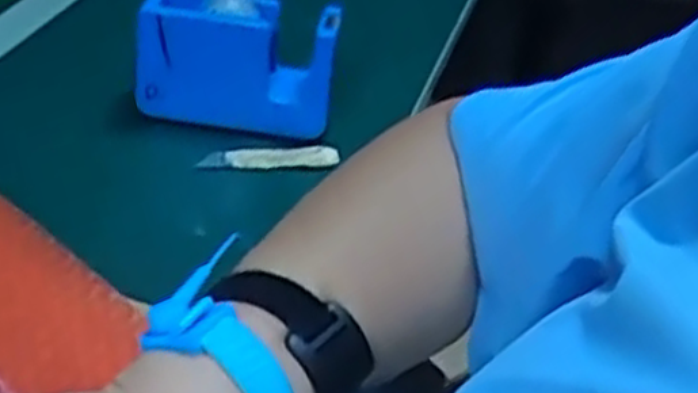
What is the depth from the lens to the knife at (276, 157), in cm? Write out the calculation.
Edge pixels: (200, 160), (340, 157)
Actual size across the view ≈ 9.0 cm
Apparent size = √((340 - 200)² + (160 - 157)²) = 140 px
Focal length ≈ 990 px
Distance = focal length × actual size / apparent size = 990 × 9.0 / 140 = 63.6 cm
